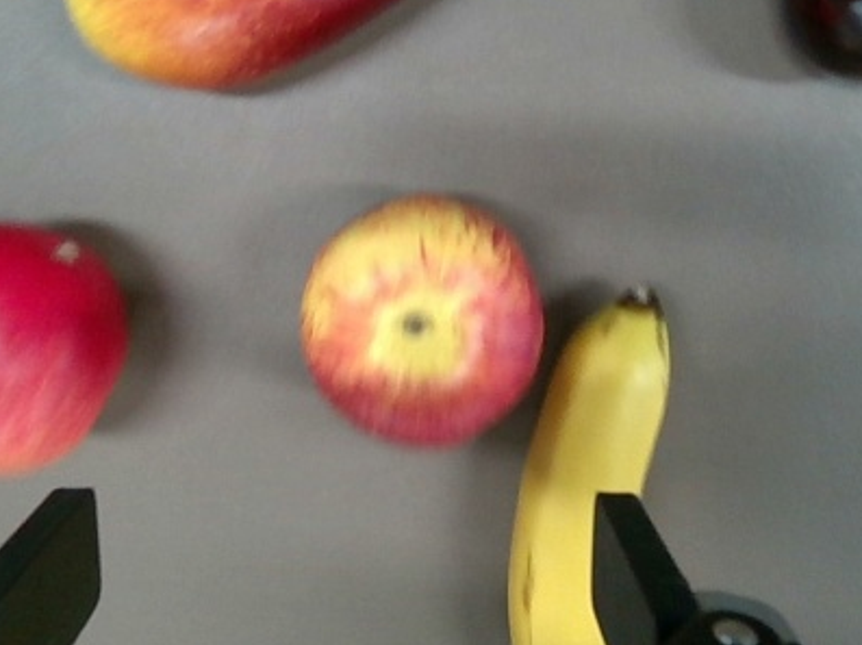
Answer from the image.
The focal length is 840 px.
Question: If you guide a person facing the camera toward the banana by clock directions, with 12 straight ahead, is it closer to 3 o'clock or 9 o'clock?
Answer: 9 o'clock

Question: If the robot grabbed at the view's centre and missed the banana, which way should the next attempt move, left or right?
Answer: right

